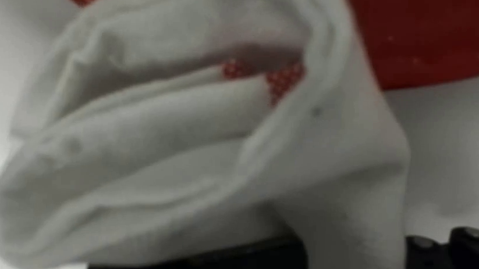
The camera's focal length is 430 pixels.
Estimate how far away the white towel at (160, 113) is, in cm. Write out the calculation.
Physical span ≈ 12.8 cm
Opposite edges: (25, 92), (408, 153)
Apparent span = √((408 - 25)² + (153 - 92)²) = 388 px
Distance from the camera = focal length × physical span / apparent span = 430 × 12.8 / 388 = 14.2 cm
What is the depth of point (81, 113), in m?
0.133
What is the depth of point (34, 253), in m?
0.139
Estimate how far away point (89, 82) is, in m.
0.137
